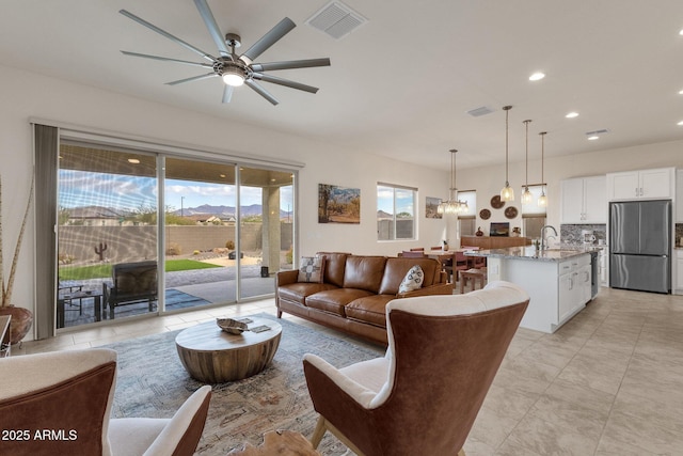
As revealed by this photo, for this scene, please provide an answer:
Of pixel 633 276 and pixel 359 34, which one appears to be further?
pixel 633 276

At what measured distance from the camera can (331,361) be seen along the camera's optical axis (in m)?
2.96

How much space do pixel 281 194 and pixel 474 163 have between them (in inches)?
223

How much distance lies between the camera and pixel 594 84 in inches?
152

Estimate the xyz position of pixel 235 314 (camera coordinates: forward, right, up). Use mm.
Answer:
(4586, -1568, -1276)

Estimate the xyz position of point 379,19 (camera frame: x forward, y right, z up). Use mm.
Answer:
(2666, 325, 1786)

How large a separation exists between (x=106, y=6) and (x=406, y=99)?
3347mm

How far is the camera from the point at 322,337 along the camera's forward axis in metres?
3.57

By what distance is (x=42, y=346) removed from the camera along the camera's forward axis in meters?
3.41

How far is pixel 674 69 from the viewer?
3.50m

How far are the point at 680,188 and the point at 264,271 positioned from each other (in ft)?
26.5

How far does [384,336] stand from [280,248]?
3.46 metres

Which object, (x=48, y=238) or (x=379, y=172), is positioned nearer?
(x=48, y=238)

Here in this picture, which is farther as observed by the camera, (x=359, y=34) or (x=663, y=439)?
(x=359, y=34)

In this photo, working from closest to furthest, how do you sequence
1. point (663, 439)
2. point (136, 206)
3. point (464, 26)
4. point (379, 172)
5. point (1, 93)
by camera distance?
point (663, 439)
point (464, 26)
point (1, 93)
point (136, 206)
point (379, 172)

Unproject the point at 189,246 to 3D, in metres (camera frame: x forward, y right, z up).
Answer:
(4.91, -2.41, -0.29)

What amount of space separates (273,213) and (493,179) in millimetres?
6395

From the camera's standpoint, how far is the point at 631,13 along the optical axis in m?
2.57

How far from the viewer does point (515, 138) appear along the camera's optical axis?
20.2 ft

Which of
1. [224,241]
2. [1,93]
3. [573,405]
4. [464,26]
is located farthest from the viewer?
[224,241]

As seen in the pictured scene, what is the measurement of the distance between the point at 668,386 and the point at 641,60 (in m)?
3.20

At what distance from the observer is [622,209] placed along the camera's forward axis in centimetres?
629

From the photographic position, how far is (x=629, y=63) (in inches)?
132
